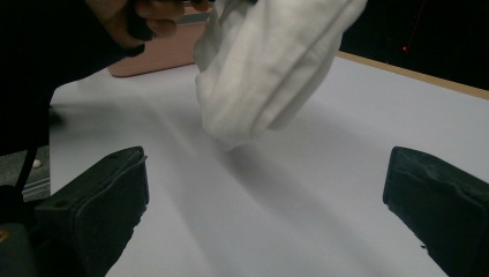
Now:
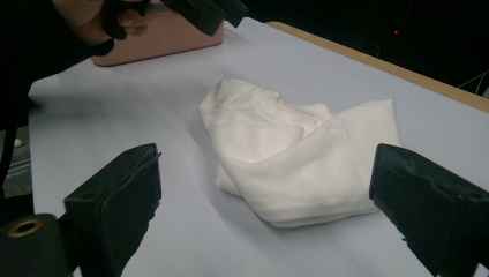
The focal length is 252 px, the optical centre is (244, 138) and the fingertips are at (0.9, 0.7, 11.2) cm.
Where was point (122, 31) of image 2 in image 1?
[147, 31]
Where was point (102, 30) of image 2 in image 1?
[126, 30]
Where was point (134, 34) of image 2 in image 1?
[160, 32]
